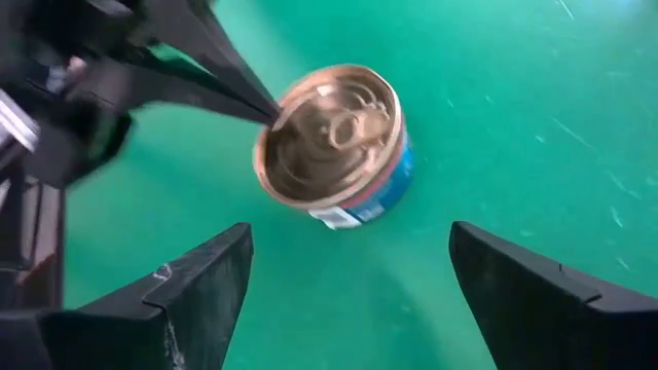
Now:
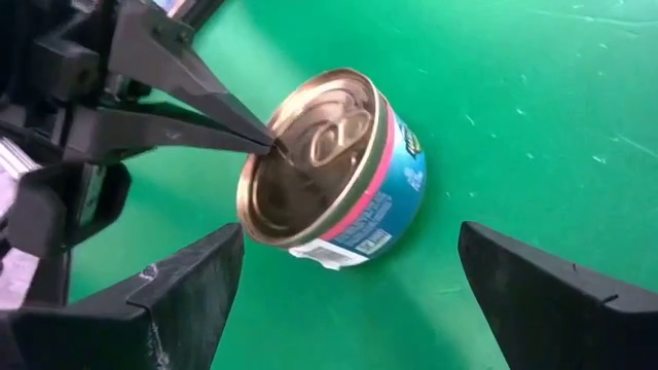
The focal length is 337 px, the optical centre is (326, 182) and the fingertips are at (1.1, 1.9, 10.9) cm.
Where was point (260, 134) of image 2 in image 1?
[272, 109]
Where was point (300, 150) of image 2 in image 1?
[311, 128]
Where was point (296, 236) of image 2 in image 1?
[315, 202]
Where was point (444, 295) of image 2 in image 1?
[426, 270]
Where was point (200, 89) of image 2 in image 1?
[224, 61]
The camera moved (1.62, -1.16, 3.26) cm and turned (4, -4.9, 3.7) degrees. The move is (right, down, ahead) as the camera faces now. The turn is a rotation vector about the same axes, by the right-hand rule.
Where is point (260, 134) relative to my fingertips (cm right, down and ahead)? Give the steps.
In image 1: (272, 109)
Lens distortion: small
Without the rotation = (272, 109) rotated by (-4, 4.9, -3.7) degrees = (298, 137)
Parallax in x = 298 - 260 = 38 px
Pixels from centre = 298 - 326 = -28 px
Depth = (focal length * move right - pixels from centre * move ahead) / parallax = (337 * 1.62 - (-28) * 3.26) / 38 = (545.94 - (-91.28)) / 38 = 637.22 / 38 = 16.8 cm
Right of the camera = (x - centre x) * depth / focal length = (260 - 326) * 16.8 / 337 = -3.3 cm
Down from the camera = (y - centre y) * depth / focal length = (134 - 182) * 16.8 / 337 = -2.4 cm
From the fingertips = (right, down, depth) - fingertips = (-3.3, -2.4, 16.8) - (1.1, 1.9, 10.9) = (-4.4, -4.3, 5.9) cm
Between the fingers? no
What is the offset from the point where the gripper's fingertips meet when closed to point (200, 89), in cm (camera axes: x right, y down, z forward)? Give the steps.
In image 1: (224, 61)
Lens distortion: small
Without the rotation = (224, 61) rotated by (-4, 4.9, -3.7) degrees = (250, 95)
Parallax in x = 250 - 200 = 50 px
Pixels from centre = 250 - 326 = -76 px
Depth = (focal length * move right - pixels from centre * move ahead) / parallax = (337 * 1.62 - (-76) * 3.26) / 50 = (545.94 - (-247.76)) / 50 = 793.7 / 50 = 15.9 cm
Right of the camera = (x - centre x) * depth / focal length = (200 - 326) * 15.9 / 337 = -5.9 cm
Down from the camera = (y - centre y) * depth / focal length = (89 - 182) * 15.9 / 337 = -4.4 cm
From the fingertips = (right, down, depth) - fingertips = (-5.9, -4.4, 15.9) - (1.1, 1.9, 10.9) = (-7.0, -6.3, 5.0) cm
Between the fingers? no
